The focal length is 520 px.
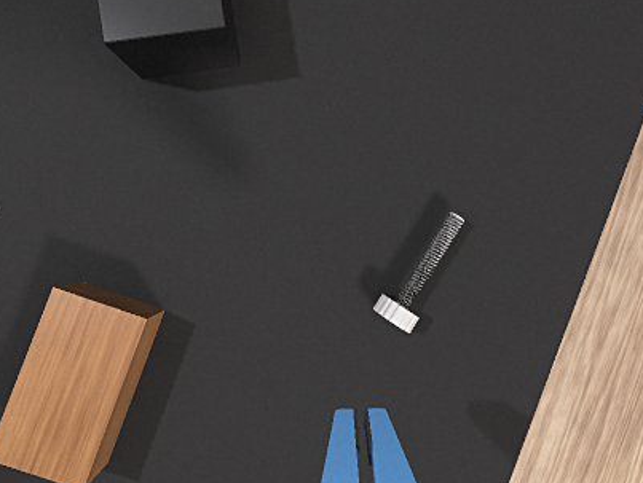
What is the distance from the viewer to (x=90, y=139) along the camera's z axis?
0.239 meters

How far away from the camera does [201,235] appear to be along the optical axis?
240 mm

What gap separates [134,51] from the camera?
20.6cm

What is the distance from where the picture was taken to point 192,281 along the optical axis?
0.240 metres

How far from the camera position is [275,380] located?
0.792ft

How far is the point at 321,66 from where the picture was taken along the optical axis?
0.240 meters

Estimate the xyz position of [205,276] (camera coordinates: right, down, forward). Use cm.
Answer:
(-5.2, 1.5, 24.0)

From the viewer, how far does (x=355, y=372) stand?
0.242 metres

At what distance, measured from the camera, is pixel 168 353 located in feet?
0.789

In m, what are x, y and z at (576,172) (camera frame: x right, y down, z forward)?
(0.122, -0.033, 0.243)
